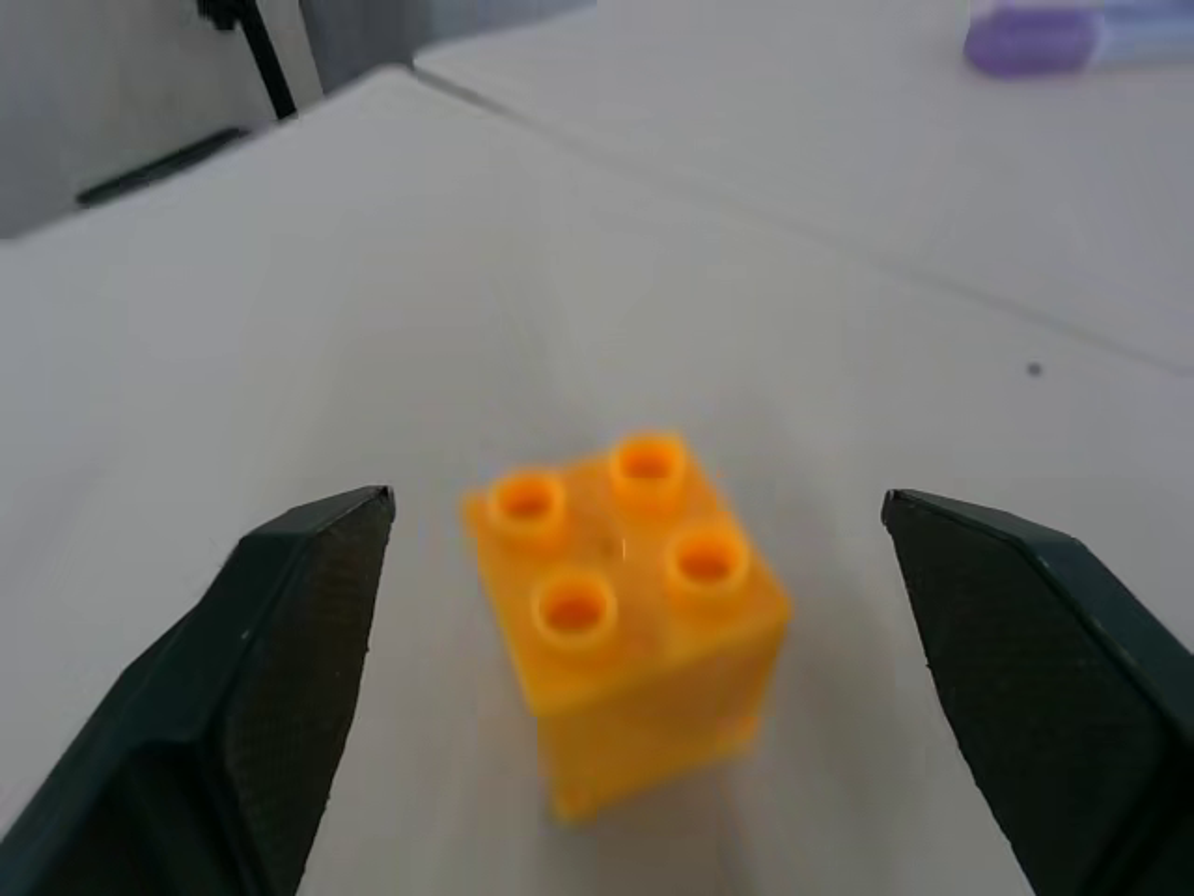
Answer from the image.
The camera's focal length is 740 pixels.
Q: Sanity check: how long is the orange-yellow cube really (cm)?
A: 5.0 centimeters
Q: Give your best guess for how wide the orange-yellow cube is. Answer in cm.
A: 3.5 centimeters
